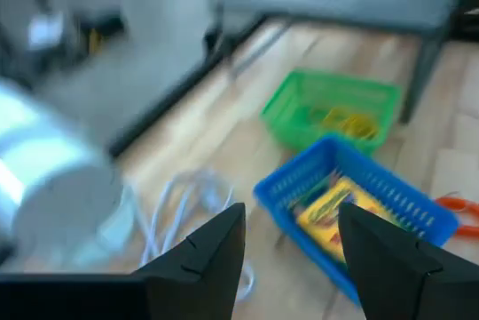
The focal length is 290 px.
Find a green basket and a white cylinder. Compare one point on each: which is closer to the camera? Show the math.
Green basket: pixel (329, 108), depth ~ 42.3 cm
White cylinder: pixel (35, 169), depth ~ 21.3 cm
Depths: 21.3 < 42.3
Closer to the camera: white cylinder
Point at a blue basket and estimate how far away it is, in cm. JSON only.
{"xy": [394, 197], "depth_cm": 28.1}
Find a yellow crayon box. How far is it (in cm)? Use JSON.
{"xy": [329, 209], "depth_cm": 28.9}
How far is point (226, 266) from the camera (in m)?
0.075
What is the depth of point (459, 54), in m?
0.493
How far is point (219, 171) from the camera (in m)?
0.383
